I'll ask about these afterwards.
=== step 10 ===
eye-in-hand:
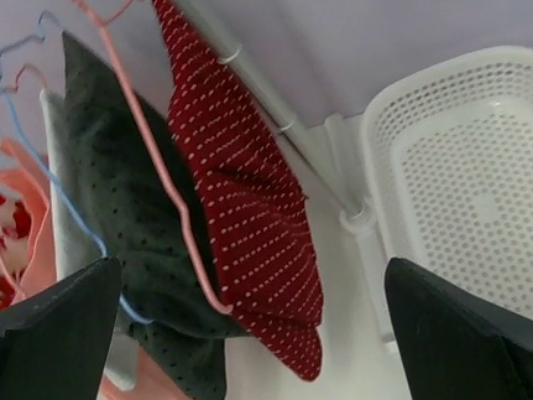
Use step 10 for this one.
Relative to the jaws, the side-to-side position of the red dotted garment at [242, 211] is 1 centimetre to the left.
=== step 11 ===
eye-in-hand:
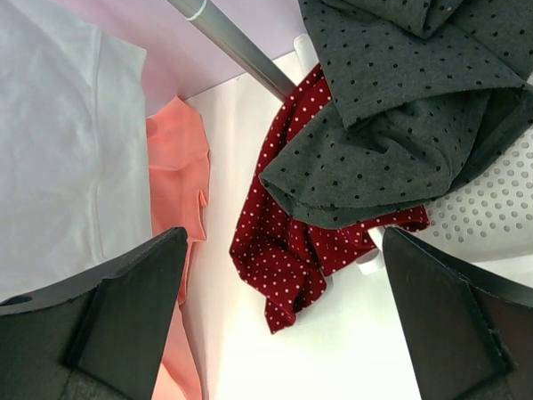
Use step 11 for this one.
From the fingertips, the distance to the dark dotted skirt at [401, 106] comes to 20 centimetres.
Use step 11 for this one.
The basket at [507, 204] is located 29 centimetres from the end effector's fingertips.
